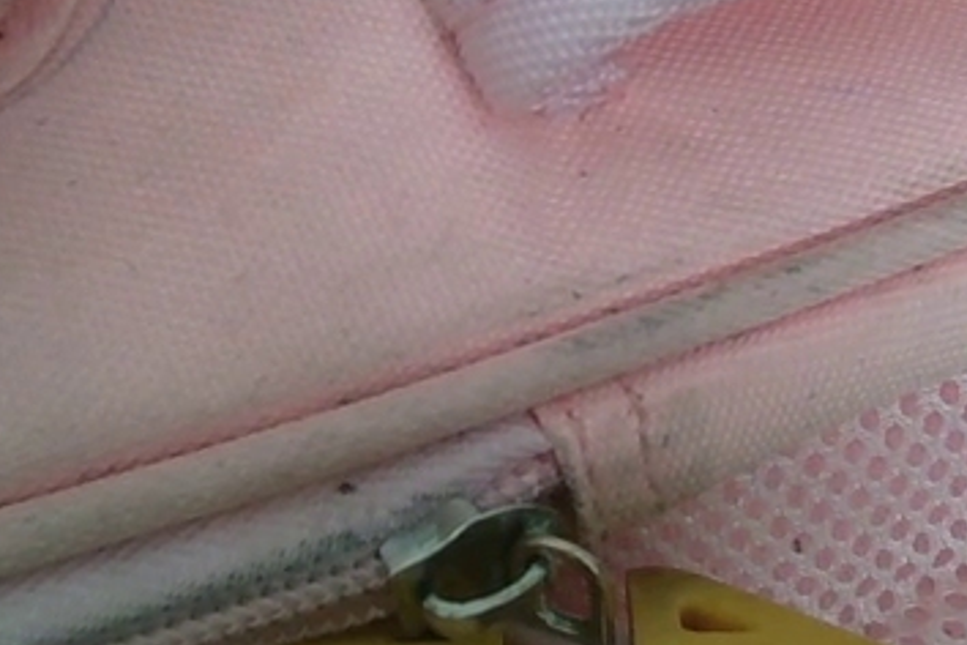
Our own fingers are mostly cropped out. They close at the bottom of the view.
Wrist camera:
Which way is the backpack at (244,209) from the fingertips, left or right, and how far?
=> Approximately 24mm to the left.
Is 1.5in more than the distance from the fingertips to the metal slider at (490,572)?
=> Yes
